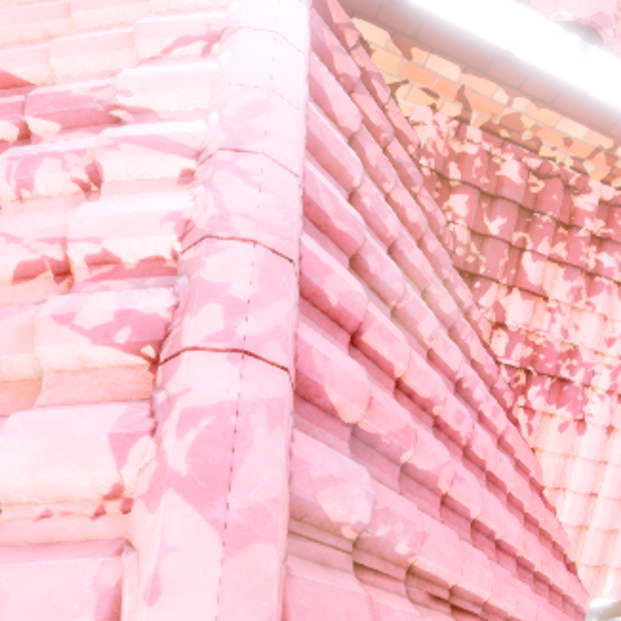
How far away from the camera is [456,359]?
3.21m

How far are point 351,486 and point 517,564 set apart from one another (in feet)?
6.98

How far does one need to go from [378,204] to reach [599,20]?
132cm

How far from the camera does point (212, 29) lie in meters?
2.70

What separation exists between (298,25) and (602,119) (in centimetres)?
235

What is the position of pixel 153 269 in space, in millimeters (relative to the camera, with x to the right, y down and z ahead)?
(-467, -113, 1986)

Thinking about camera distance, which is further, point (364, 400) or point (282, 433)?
point (364, 400)

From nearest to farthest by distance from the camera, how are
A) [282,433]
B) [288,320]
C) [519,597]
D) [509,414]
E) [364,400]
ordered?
[282,433]
[288,320]
[364,400]
[519,597]
[509,414]

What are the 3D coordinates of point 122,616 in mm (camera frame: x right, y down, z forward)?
(-378, 630, 1250)

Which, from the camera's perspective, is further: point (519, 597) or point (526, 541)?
point (526, 541)

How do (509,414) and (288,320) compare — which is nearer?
(288,320)

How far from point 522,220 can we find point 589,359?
1198 millimetres

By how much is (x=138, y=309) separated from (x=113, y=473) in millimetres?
479

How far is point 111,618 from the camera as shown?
1.25 metres

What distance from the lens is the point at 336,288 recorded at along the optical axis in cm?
219

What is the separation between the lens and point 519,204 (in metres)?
4.25

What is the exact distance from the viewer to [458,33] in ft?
11.9

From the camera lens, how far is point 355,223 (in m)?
2.51

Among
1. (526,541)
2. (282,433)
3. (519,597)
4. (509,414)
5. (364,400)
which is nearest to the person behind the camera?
(282,433)

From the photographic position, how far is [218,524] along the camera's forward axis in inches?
52.1

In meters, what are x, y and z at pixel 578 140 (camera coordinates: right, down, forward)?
(1.85, -1.16, 4.12)

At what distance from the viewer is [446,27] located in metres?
3.62

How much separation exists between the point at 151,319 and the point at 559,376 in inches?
141
